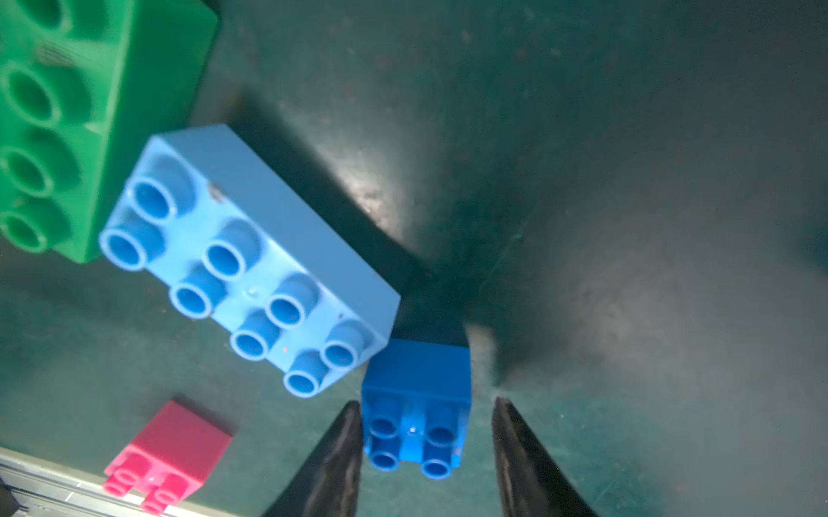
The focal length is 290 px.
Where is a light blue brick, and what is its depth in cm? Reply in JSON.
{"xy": [208, 223], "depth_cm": 6.5}
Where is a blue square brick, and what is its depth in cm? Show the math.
Location: (418, 378)
Edges: (362, 402), (468, 415)
Size in the image = √((468 − 362)² + (415 − 402)²) = 107 px
Actual size ≈ 3.1 cm
Distance from the camera = focal length × actual size / size in the image = 290 × 3.1 / 107 = 8.4 cm
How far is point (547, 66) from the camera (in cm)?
6.4
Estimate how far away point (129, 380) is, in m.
0.13
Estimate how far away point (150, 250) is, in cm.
6.5
